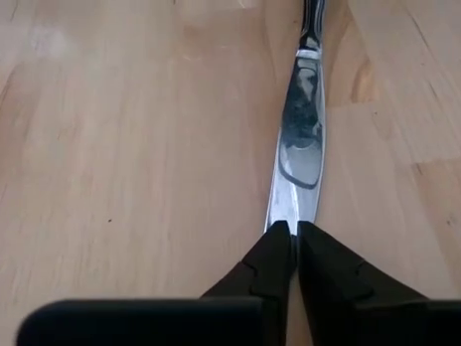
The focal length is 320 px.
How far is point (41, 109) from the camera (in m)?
0.15
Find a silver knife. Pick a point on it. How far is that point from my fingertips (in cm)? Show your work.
Where the fingertips would meet: at (293, 238), depth ≈ 11.0 cm
Silver knife: at (295, 189), depth ≈ 11.6 cm
Ahead = object depth − fingertip depth = 11.6 − 11.0 = 0.6 cm
Right of the fingertips ≈ 0.1 cm
Down from the fingertips ≈ -1.7 cm
Total distance = √(ahead² + right² + down²) = √(0.6² + 0.1² + (-1.7)²) = 1.8 cm
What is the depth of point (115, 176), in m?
0.13
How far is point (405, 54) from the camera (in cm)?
15.1
